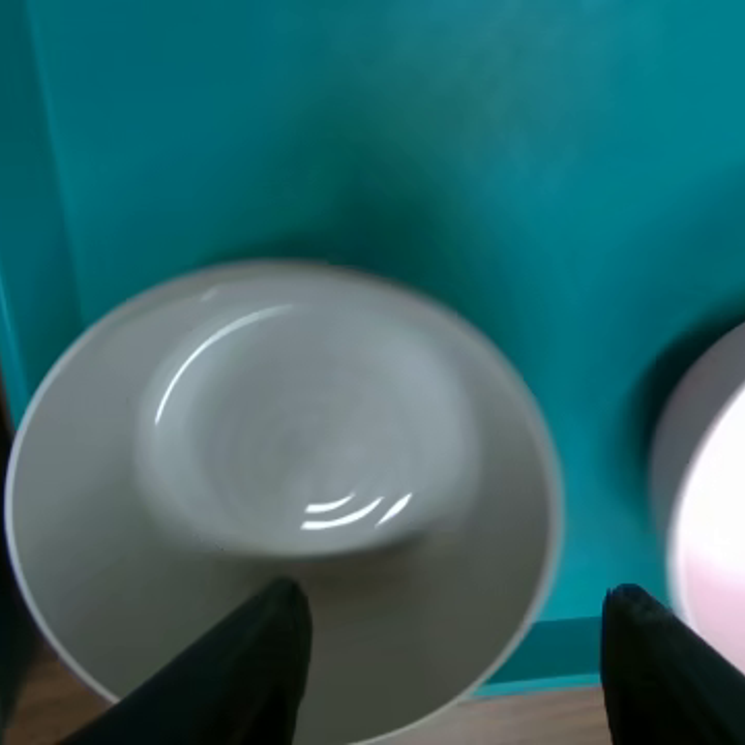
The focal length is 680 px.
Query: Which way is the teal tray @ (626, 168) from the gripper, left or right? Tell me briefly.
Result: Confirmed: right.
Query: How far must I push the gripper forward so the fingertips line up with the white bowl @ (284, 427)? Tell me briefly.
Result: About 9.1cm.
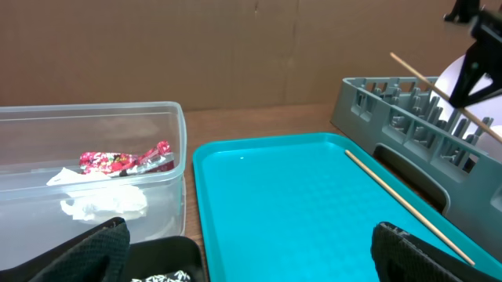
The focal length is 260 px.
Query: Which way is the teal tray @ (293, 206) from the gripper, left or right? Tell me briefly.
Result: Confirmed: right.
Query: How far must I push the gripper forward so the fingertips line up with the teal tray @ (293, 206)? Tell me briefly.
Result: About 20.2cm.
